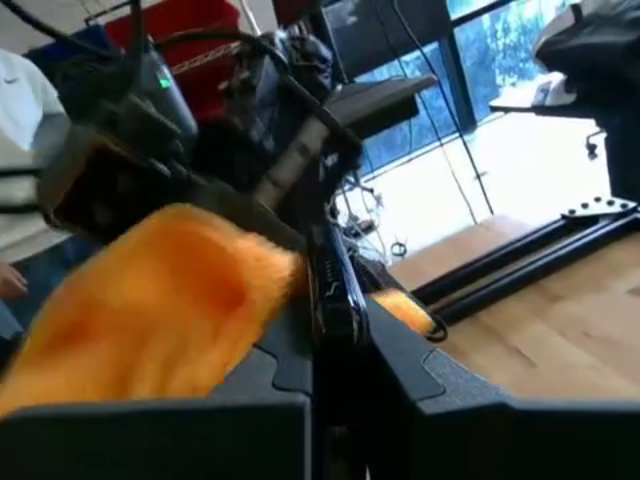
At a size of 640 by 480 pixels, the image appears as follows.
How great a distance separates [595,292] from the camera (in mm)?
490

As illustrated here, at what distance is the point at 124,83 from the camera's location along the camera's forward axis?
22.7 cm

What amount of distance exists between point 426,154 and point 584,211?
10.181ft

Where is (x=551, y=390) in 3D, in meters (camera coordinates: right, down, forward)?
(0.212, 0.138, 0.404)

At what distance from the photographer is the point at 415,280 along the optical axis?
2.046ft

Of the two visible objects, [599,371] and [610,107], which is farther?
[610,107]

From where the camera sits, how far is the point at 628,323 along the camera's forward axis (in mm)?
436

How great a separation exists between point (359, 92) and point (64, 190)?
0.922m

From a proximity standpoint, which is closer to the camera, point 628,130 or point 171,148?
point 171,148

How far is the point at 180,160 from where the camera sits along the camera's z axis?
20.7 cm

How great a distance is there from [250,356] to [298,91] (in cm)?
15.7

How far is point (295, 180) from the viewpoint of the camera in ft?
0.669

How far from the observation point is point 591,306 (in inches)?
18.71

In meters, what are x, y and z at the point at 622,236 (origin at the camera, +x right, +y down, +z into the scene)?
(0.377, -0.004, 0.554)

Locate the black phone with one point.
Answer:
(322, 296)

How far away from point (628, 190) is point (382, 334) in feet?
4.099

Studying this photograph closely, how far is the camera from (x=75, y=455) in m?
0.035

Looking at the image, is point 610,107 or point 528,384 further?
point 610,107
